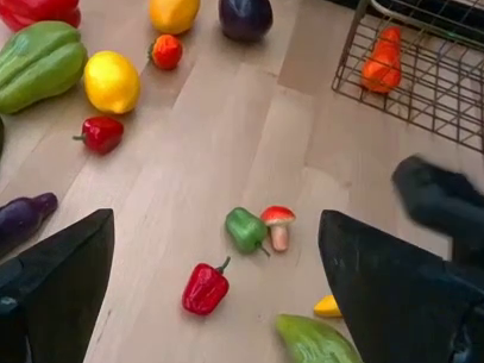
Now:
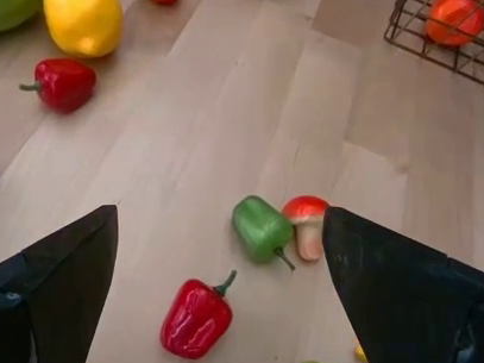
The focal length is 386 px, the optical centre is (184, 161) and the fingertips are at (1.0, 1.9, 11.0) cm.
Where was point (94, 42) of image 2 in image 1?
[122, 104]
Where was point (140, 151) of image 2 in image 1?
[158, 179]
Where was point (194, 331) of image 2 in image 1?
[204, 296]
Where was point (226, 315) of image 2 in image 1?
[225, 285]
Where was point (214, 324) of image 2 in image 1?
[217, 291]
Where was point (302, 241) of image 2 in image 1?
[274, 236]
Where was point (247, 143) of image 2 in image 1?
[234, 170]
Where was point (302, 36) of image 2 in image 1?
[270, 89]
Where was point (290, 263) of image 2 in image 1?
[267, 252]
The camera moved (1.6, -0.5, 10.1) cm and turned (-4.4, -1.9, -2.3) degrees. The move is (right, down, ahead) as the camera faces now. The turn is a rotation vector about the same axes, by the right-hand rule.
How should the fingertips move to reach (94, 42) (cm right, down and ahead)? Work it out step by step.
Match in image 1: (122, 104)
Lens distortion: small
With the camera's turn undone = (122, 104) rotated by (4.4, 1.9, 2.3) degrees = (137, 71)
Parallax in x = 137 - 94 = 43 px
Pixels from centre = 137 - 184 = -47 px
Depth = (focal length * move right - pixels from centre * move ahead) / parallax = (386 * 1.6 - (-47) * 10.1) / 43 = (617.6 - (-474.7)) / 43 = 1092.3 / 43 = 25.4 cm
Right of the camera = (x - centre x) * depth / focal length = (94 - 184) * 25.4 / 386 = -5.9 cm
Down from the camera = (y - centre y) * depth / focal length = (42 - 161) * 25.4 / 386 = -7.8 cm
From the fingertips = (right, down, depth) - fingertips = (-5.9, -7.8, 25.4) - (1.0, 1.9, 11.0) = (-6.9, -9.7, 14.4) cm
Would the fingertips close on that exact spot? no
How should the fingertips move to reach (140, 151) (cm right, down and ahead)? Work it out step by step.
Match in image 1: (158, 179)
Lens distortion: small
With the camera's turn undone = (158, 179) rotated by (4.4, 1.9, 2.3) degrees = (171, 149)
Parallax in x = 171 - 140 = 31 px
Pixels from centre = 171 - 184 = -13 px
Depth = (focal length * move right - pixels from centre * move ahead) / parallax = (386 * 1.6 - (-13) * 10.1) / 31 = (617.6 - (-131.3)) / 31 = 748.9 / 31 = 24.2 cm
Right of the camera = (x - centre x) * depth / focal length = (140 - 184) * 24.2 / 386 = -2.8 cm
Down from the camera = (y - centre y) * depth / focal length = (151 - 161) * 24.2 / 386 = -0.6 cm
From the fingertips = (right, down, depth) - fingertips = (-2.8, -0.6, 24.2) - (1.0, 1.9, 11.0) = (-3.8, -2.5, 13.2) cm
Would the fingertips close on that exact spot? no
